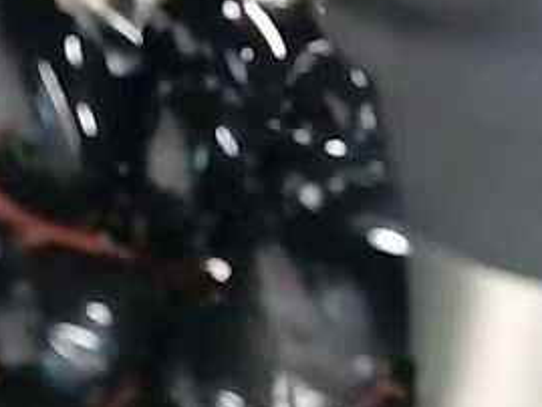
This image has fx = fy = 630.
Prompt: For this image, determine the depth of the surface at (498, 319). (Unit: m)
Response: approx. 0.082 metres

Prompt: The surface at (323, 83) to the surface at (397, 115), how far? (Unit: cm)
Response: approx. 5.9 centimetres

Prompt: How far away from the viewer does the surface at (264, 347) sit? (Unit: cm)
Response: approx. 12.5 centimetres

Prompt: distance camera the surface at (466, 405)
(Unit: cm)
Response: approx. 9.3 centimetres

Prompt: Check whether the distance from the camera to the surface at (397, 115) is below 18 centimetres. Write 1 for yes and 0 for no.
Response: 1

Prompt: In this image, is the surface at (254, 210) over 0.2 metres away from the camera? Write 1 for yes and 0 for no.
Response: 0

